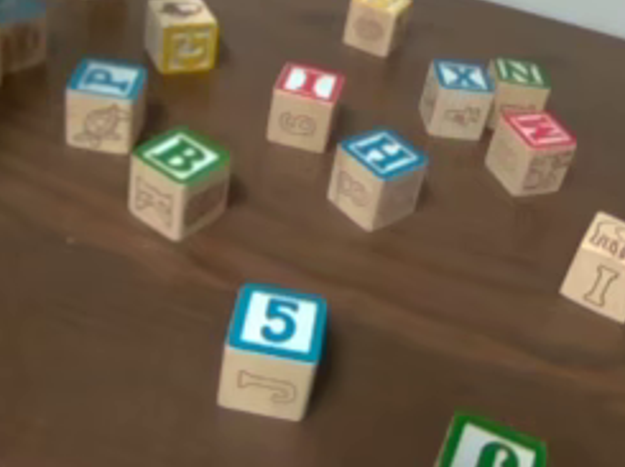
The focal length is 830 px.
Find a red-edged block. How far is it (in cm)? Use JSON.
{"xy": [534, 149], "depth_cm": 39.6}
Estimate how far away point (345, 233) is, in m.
0.364
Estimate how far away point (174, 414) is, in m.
0.272
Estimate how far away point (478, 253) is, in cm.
36.9
